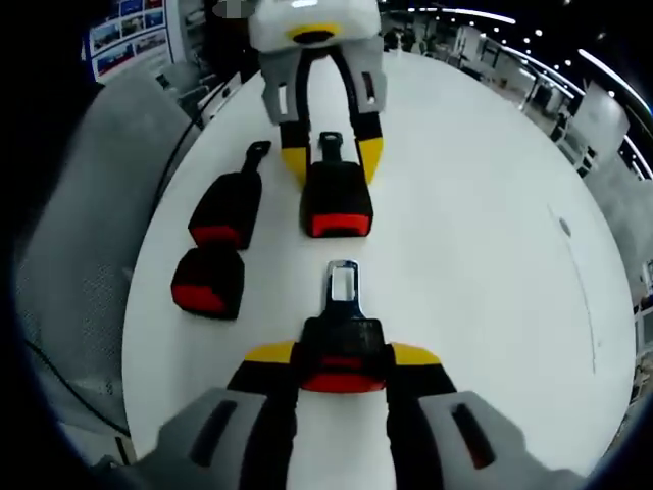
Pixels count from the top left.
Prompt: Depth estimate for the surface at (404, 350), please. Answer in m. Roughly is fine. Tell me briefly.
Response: Around 0.09 m.

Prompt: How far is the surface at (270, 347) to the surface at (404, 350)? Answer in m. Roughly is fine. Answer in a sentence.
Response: It comes to 0.07 m.

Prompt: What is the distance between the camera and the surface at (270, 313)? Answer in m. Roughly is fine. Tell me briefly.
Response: About 0.15 m from the camera.

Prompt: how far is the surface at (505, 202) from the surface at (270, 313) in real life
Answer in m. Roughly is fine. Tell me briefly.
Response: Roughly 0.31 m.

